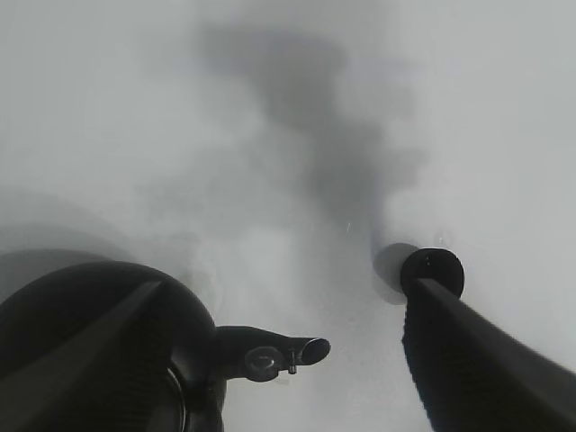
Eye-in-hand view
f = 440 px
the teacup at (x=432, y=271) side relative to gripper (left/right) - Right.
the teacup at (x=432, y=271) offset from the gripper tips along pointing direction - 9 inches.
